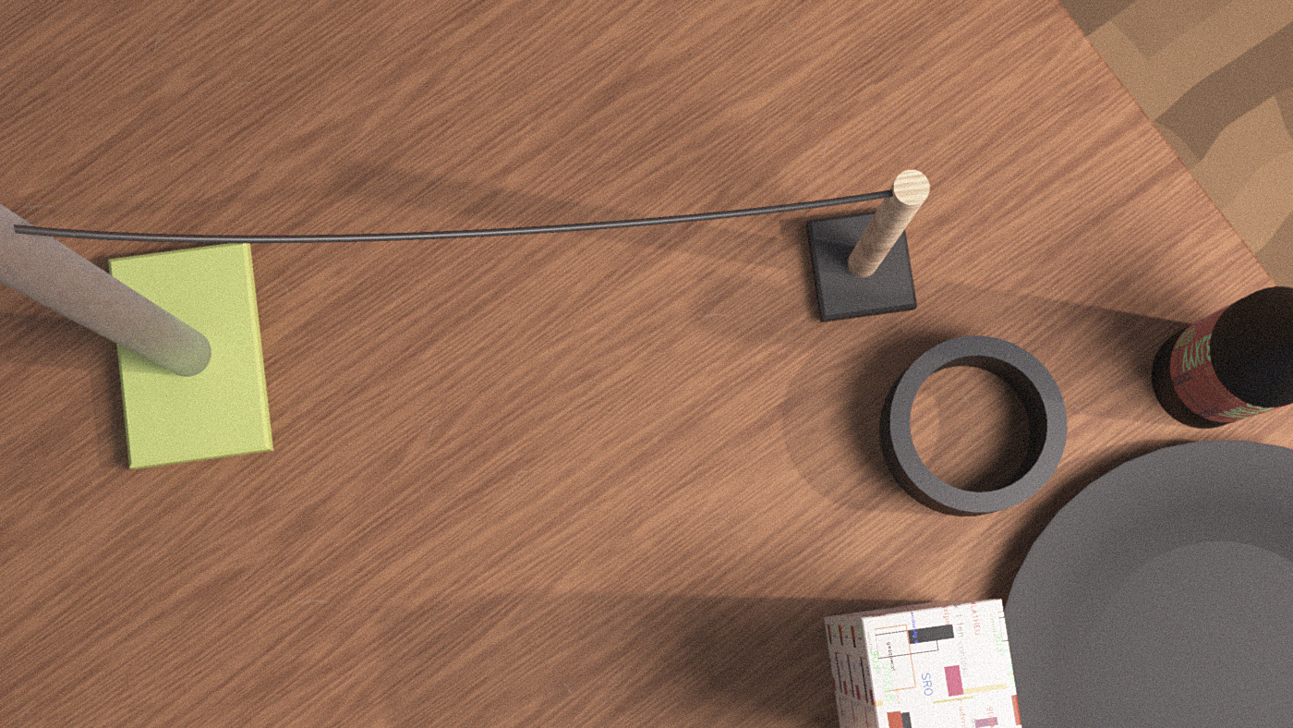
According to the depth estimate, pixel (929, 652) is 36.1 inches from the camera.
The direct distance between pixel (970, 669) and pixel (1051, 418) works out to 8.0 inches.
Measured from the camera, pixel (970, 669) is 36.0 inches away.
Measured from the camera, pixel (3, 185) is 44.5 inches away.
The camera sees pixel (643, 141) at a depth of 44.8 inches.
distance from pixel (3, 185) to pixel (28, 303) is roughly 2.8 inches
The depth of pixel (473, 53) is 45.0 inches.
